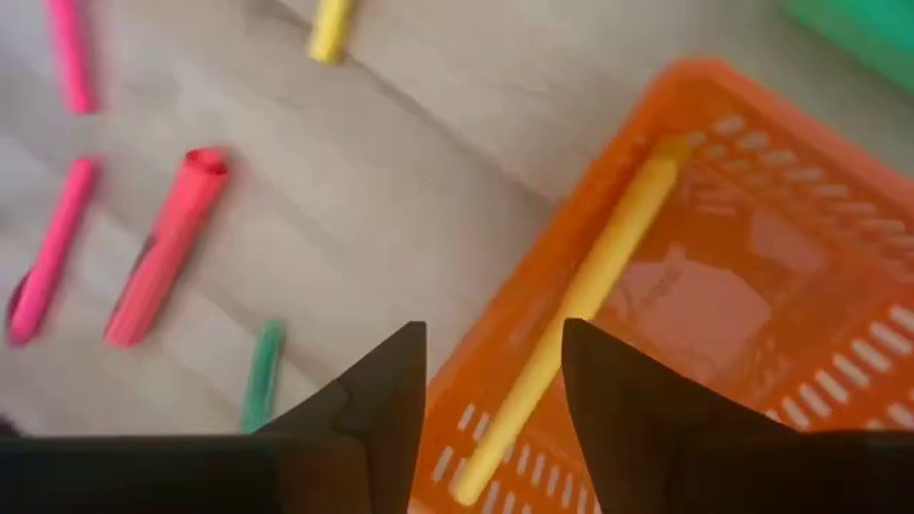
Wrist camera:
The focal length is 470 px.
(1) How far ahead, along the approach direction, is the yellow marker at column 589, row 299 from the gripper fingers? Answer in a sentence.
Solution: Depth-wise, along the approach, the yellow marker at column 589, row 299 lies in front of the fingers by 0.036 meters.
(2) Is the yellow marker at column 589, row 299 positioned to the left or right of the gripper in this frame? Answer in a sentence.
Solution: Compared with the jaws, the yellow marker at column 589, row 299 is off to the right.
